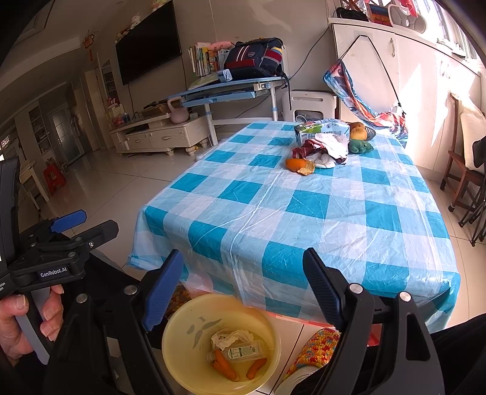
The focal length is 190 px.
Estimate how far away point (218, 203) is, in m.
0.281
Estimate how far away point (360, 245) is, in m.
0.176
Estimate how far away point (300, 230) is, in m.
0.214
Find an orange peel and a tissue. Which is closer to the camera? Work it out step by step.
Orange peel: at (299, 166), depth ≈ 31.4 cm
Tissue: at (232, 338), depth ≈ 41.2 cm
Comparison: 31.4 < 41.2
Answer: orange peel
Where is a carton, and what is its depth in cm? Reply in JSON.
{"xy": [307, 132], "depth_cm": 35.7}
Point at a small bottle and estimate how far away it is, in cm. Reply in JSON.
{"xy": [244, 352], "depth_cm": 36.9}
